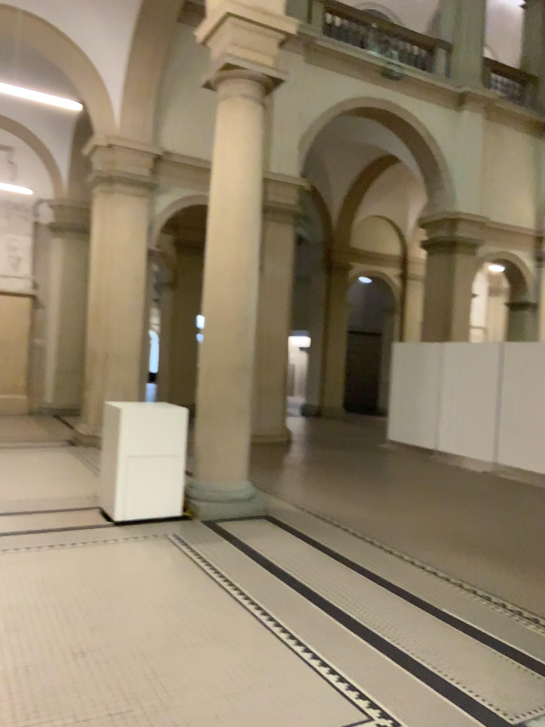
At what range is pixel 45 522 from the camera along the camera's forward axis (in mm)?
4824

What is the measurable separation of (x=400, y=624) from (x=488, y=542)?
1.84 meters

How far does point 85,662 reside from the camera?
2.88 metres

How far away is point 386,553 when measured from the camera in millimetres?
4660

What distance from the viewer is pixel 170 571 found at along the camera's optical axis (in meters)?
4.09

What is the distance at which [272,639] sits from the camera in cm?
321

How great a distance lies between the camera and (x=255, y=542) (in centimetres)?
475

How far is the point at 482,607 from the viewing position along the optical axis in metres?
3.76

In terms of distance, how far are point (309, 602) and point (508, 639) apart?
1131 millimetres

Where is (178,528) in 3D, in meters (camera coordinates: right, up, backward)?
(-0.78, -1.37, -4.99)

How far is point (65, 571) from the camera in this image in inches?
157

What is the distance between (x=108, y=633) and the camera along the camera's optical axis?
3174 mm

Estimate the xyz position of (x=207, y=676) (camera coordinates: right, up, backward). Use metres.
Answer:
(-0.31, -1.46, -2.82)

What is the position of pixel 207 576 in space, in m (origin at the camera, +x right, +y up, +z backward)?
(-0.44, -1.42, -4.02)
